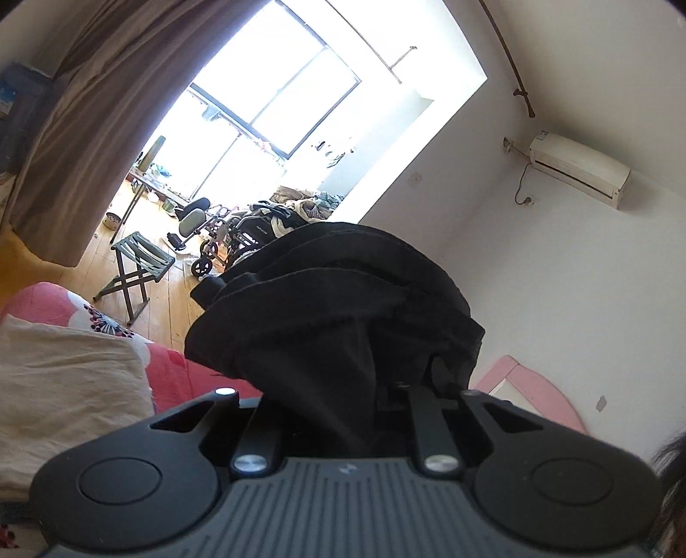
[INFO] the spot at pixel 540,406 camera distance (meters): 1.4
[INFO] d(the spot at pixel 113,301, the spot at pixel 176,123) (meters): 1.9
[INFO] estimated depth of the spot at pixel 197,267 (meters): 2.1
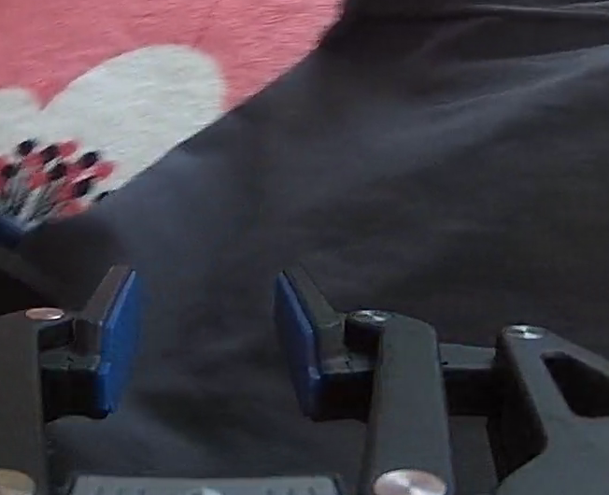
[INFO] the spot at pixel 193,279 camera distance (meters): 0.2
[INFO] d(the spot at pixel 193,279, the spot at pixel 599,250) (meters): 0.1
[INFO] estimated depth of the spot at pixel 599,250 (meters): 0.2
